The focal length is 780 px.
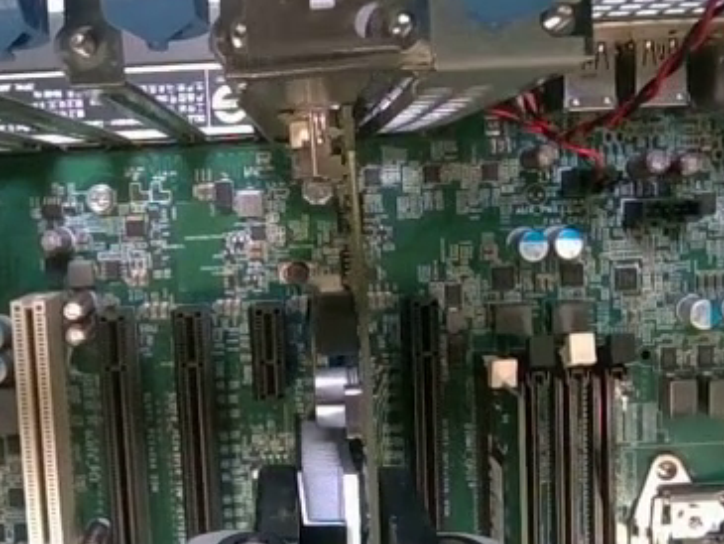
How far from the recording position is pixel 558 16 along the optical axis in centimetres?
10.0

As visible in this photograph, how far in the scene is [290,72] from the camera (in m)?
0.10

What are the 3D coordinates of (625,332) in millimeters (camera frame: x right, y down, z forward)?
(71, 16, 221)

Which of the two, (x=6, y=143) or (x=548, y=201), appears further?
(x=548, y=201)

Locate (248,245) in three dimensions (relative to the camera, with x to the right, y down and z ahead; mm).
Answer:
(-31, -7, 209)

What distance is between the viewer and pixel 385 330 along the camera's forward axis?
215 millimetres

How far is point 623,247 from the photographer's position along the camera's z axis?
0.22 m

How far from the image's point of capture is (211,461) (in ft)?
0.69

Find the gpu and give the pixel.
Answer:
(332,366)

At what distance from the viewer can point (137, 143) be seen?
0.20 metres

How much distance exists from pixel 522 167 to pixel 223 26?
0.13 m

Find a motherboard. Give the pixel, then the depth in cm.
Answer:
(596, 267), 21.9 cm

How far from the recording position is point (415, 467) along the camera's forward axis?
0.22m

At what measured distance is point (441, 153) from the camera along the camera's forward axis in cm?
21.2

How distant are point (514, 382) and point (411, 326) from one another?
29 millimetres

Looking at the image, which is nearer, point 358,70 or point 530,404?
point 358,70

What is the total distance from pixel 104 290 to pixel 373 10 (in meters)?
0.13

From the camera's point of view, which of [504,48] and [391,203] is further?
[391,203]

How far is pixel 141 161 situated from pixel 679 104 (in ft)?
0.45
